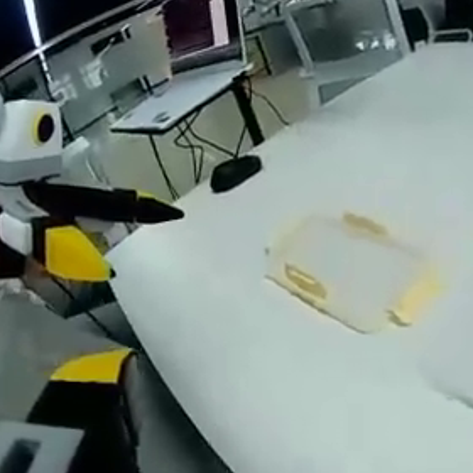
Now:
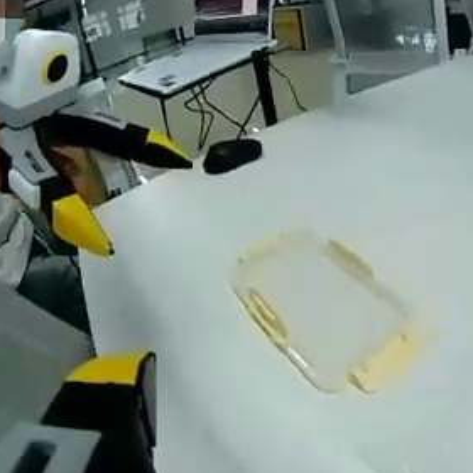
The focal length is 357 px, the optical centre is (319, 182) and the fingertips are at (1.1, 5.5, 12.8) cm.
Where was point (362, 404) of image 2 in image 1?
[402, 335]
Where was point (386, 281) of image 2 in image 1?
[398, 236]
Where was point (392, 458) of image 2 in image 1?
[437, 370]
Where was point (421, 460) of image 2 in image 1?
[465, 367]
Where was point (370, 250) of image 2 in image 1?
[380, 215]
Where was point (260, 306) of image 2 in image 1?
[298, 278]
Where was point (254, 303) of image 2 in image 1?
[291, 278]
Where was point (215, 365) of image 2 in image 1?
[266, 339]
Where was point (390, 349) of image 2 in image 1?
[416, 288]
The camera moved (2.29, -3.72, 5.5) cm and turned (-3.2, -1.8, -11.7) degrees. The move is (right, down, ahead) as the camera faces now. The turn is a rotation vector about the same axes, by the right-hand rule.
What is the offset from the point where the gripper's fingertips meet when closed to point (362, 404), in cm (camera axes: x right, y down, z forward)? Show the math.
In image 1: (402, 335)
Lens distortion: too large to triangulate
Estimated depth ~ 22.5 cm
Right of the camera ~ 3.2 cm
Down from the camera ~ 16.4 cm
Offset = (right, down, depth) - fingertips = (3.2, 16.4, 22.5) - (1.1, 5.5, 12.8) = (2.1, 10.9, 9.7) cm
Between the fingers? no
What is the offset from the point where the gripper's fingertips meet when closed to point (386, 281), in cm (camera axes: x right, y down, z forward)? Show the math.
In image 1: (398, 236)
Lens distortion: small
With the camera's turn undone = (398, 236) rotated by (3.2, 1.8, 11.7) degrees = (398, 232)
Disparity in y = 232 - 281 = -49 px
Pixels from centre = 232 - 182 = 50 px
Depth = (focal length * move down - pixels from centre * move ahead) / disparity = (357 * (-3.72) - 50 * 5.5) / (-49) = (-1328.04 - 275) / (-49) = -1603.04 / (-49) = 32.7 cm
Right of the camera ~ 6.4 cm
Down from the camera ~ 9.4 cm
Offset = (right, down, depth) - fingertips = (6.4, 9.4, 32.7) - (1.1, 5.5, 12.8) = (5.3, 3.9, 19.9) cm
Between the fingers? no
